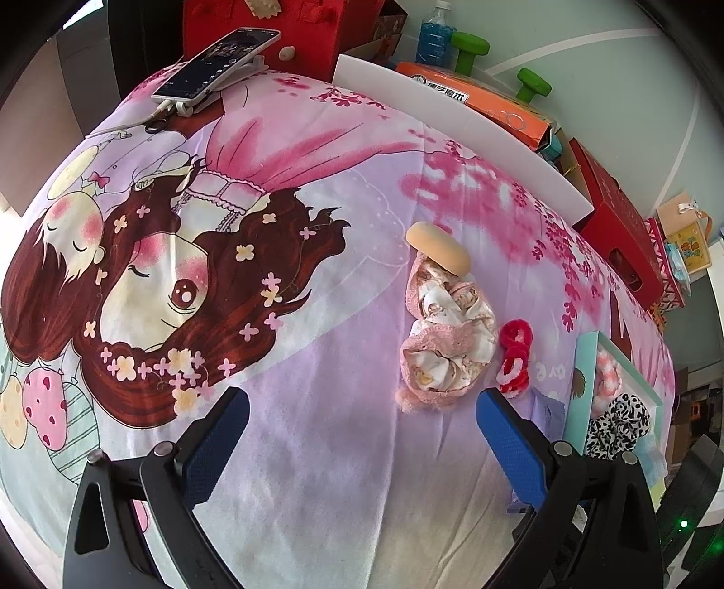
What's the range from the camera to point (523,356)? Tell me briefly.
In camera coordinates, point (523,356) has a depth of 172 millimetres.

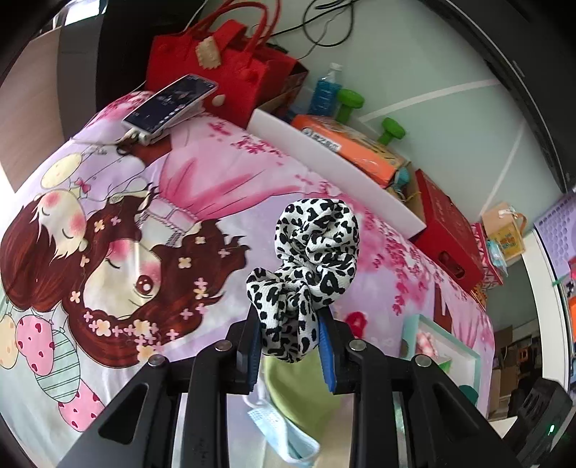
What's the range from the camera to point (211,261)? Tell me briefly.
In camera coordinates, point (211,261) has a depth of 209 millimetres.

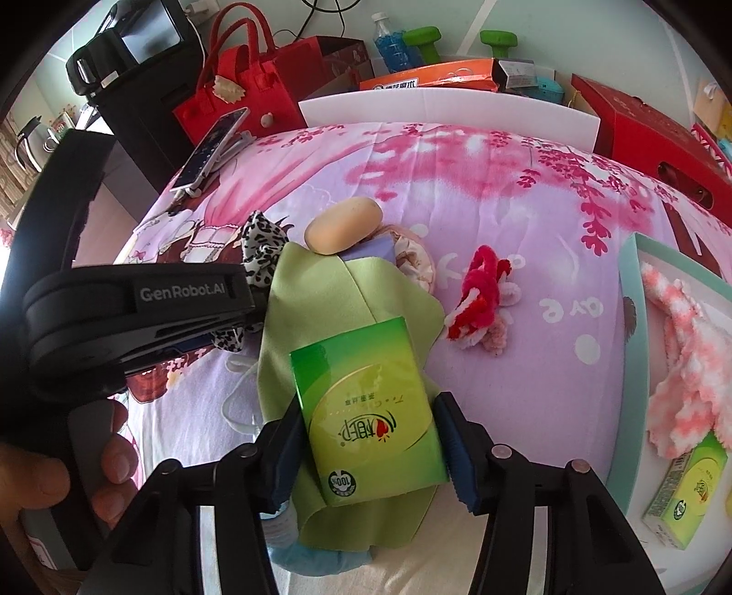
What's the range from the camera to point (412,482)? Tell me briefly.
In camera coordinates, point (412,482) has a depth of 84 millimetres.

